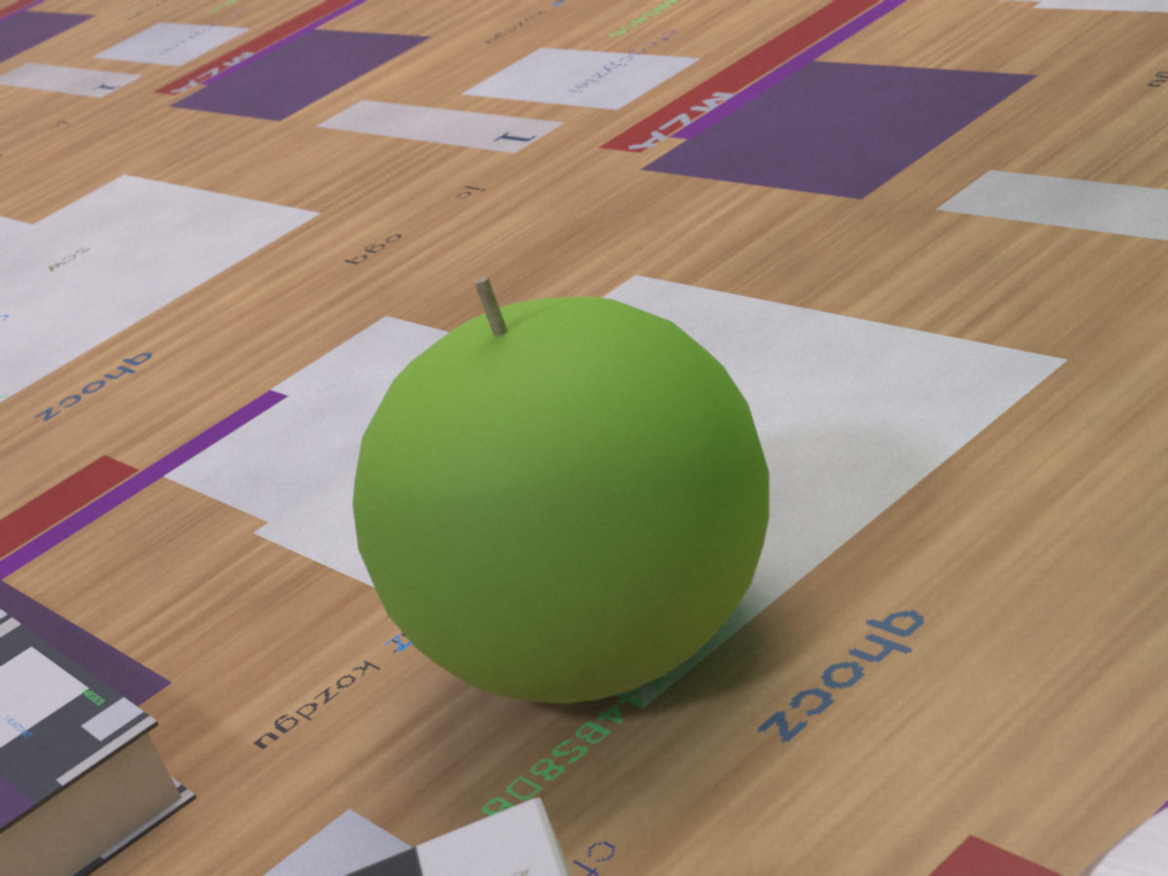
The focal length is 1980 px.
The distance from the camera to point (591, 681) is 325 millimetres.
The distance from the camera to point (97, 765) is 346 millimetres.
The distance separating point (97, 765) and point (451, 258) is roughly 233 millimetres.
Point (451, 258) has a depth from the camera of 548 millimetres.
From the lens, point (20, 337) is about 600 millimetres away.
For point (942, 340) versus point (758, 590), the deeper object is point (942, 340).
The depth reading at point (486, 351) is 325 millimetres.
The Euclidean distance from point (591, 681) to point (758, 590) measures 49 millimetres.
